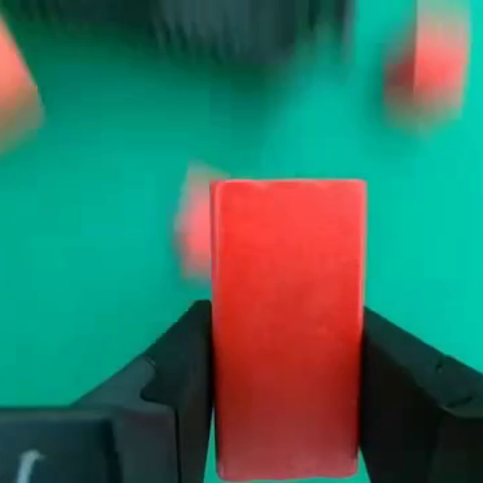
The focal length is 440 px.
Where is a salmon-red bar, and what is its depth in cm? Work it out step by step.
Location: (289, 223)
Endpoints: (213, 330), (361, 330)
Size in pixels = 361 - 213 = 148 px
Real size ~ 2.9 cm
Depth = focal length * real size / size in pixels = 440 * 2.9 / 148 = 8.6 cm
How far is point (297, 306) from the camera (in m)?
0.082
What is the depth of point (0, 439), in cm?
3.5
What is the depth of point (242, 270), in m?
0.081
